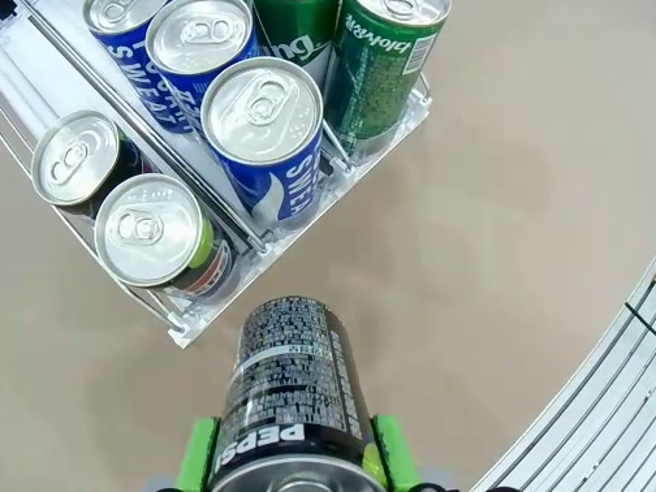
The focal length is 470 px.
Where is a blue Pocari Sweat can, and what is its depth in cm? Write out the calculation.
Location: (263, 104)
Edges: (207, 139), (319, 144)
Span in pixels = √((319 - 207)² + (144 - 139)²) = 112 px
True span ≈ 4.8 cm
Distance = focal length · true span / span in pixels = 470 · 4.8 / 112 = 20.1 cm
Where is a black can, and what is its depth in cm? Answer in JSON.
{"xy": [83, 156], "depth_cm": 20.7}
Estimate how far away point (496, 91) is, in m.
0.33
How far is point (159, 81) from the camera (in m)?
0.25
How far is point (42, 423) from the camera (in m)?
0.32
